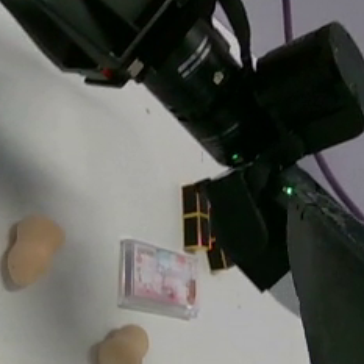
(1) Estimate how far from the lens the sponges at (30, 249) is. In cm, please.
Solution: 47.4 centimeters.
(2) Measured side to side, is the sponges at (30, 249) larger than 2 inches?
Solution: No.
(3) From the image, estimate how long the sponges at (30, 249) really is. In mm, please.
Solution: 56 millimeters.
